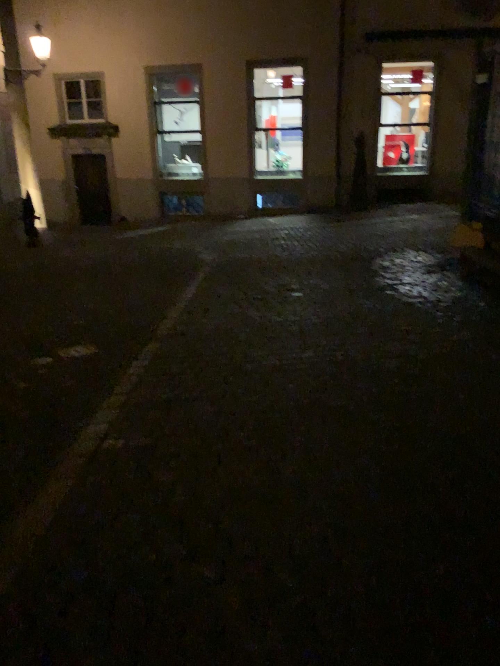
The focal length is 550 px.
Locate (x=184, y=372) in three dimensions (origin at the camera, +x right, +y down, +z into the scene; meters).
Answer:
(-0.49, 0.35, 4.24)

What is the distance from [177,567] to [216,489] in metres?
0.57

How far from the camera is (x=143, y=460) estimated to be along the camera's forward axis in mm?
2936

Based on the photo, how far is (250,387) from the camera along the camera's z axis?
3830 millimetres

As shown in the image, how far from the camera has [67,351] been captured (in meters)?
4.78

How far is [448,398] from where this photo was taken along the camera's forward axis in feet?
11.2

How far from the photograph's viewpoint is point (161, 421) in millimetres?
3412

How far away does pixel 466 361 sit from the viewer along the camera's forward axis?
13.1ft

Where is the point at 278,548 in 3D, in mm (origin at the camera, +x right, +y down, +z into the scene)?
(116, 870, 2158)

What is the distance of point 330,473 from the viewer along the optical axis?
2.66 metres

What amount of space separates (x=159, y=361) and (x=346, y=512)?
249 centimetres

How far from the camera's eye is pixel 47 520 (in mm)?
2455

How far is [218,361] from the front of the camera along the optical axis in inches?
173

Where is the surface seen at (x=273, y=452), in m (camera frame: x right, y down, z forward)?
(0.13, 0.67, 2.91)

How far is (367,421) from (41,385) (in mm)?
2371
